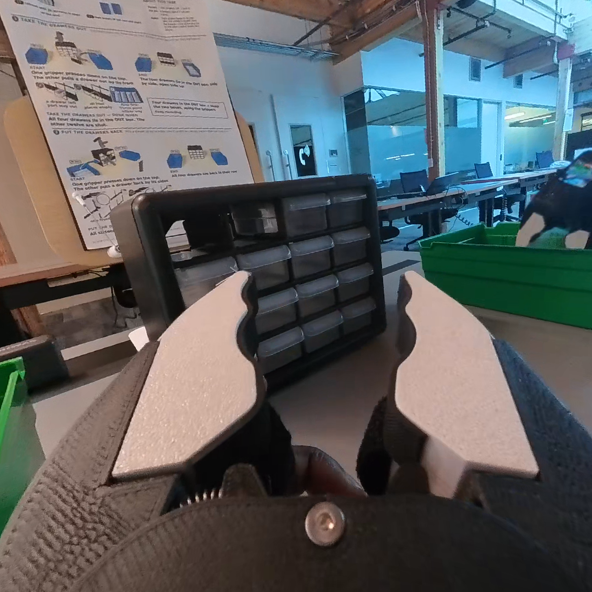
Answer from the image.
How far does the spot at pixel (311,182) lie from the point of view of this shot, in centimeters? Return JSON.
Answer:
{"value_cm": 34.2}
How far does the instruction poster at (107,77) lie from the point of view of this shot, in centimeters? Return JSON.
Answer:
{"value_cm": 52.1}
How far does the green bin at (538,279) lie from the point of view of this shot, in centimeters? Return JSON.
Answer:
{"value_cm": 39.2}
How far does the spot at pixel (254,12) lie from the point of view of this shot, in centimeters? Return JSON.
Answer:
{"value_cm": 455.8}
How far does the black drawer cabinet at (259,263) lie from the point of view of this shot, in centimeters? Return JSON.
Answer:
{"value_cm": 32.6}
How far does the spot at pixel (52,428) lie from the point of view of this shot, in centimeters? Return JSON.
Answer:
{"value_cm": 37.4}
